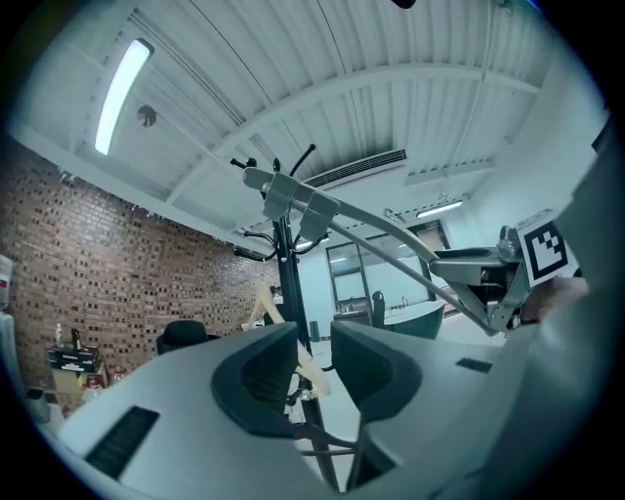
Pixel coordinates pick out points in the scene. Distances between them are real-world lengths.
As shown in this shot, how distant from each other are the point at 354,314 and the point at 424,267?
3.142 m

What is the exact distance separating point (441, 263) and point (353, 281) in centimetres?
558.8

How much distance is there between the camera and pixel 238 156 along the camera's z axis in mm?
1940

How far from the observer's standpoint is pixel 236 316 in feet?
10.979

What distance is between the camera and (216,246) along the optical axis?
3311 mm

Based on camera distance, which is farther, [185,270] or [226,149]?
[185,270]

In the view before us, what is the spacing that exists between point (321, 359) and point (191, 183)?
481.3cm

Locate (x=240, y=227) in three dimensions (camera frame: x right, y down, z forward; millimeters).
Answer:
(-1904, -485, 3513)

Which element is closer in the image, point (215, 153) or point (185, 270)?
point (215, 153)

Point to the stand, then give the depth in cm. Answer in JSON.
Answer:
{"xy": [287, 264], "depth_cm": 44.7}

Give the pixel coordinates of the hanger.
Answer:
(312, 372)

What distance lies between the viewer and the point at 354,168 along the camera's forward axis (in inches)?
85.95

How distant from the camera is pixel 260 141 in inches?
69.99

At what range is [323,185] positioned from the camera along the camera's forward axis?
7.862 feet

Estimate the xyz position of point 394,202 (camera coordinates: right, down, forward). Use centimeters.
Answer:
(226.4, -126.0, 390.9)

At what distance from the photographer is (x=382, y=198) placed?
3632 millimetres

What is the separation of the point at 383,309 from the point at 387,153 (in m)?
2.850

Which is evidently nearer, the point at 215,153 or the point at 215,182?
the point at 215,153

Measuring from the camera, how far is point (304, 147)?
202.0cm
